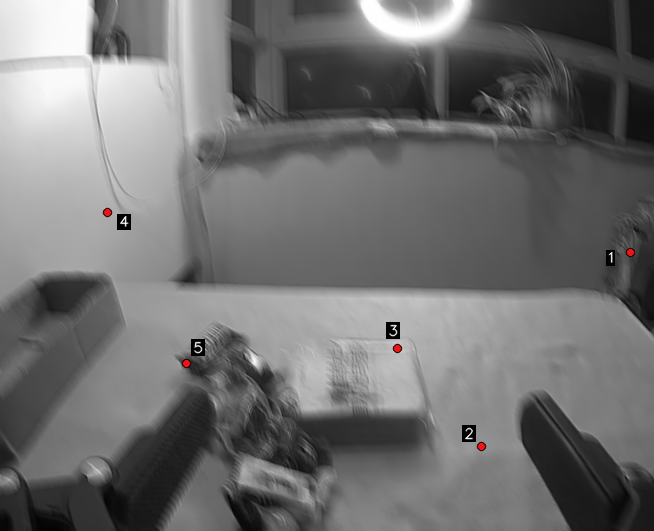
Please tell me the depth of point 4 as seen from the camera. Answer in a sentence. Its depth is about 23.8 inches.
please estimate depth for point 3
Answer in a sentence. The camera is 11.9 inches from point 3.
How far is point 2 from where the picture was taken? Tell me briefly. About 9.3 inches.
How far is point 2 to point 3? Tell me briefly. Looks like 4.3 inches.
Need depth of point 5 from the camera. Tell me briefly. Looks like 13.3 inches.
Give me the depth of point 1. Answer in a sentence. The camera is 27.2 inches from point 1.
